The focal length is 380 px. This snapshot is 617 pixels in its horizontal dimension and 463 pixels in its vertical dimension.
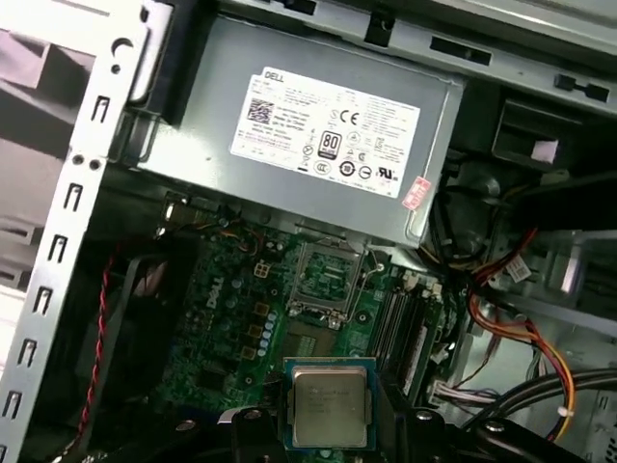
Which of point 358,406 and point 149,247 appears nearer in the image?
point 358,406

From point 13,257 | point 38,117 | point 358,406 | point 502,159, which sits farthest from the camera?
point 13,257

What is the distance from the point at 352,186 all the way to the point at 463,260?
0.556 ft

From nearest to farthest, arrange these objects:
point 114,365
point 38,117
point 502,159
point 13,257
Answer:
point 502,159 → point 114,365 → point 38,117 → point 13,257

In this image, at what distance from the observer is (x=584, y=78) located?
16.2 cm

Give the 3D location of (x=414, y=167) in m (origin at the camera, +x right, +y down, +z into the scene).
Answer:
(0.047, -0.031, 0.171)

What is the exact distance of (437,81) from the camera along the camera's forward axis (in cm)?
17.1

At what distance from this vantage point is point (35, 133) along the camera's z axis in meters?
0.273

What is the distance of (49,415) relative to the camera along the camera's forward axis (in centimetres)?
16.6

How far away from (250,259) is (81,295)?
15.8 centimetres

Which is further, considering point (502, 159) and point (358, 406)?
point (502, 159)

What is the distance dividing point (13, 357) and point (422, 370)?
0.241m

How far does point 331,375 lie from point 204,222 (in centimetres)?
18.6

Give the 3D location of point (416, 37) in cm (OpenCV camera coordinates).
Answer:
(4.6, -8.5, 16.2)

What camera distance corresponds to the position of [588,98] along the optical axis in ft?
0.535

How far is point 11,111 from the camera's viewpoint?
0.246 meters

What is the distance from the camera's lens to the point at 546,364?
28.8 centimetres

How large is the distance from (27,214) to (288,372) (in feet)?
0.966

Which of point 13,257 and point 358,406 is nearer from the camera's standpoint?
point 358,406

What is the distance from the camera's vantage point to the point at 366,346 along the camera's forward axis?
312 mm

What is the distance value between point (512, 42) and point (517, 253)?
15.5 centimetres

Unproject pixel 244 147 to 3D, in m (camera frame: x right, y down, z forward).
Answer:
(-0.029, -0.040, 0.171)

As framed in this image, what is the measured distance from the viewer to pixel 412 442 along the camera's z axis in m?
0.092
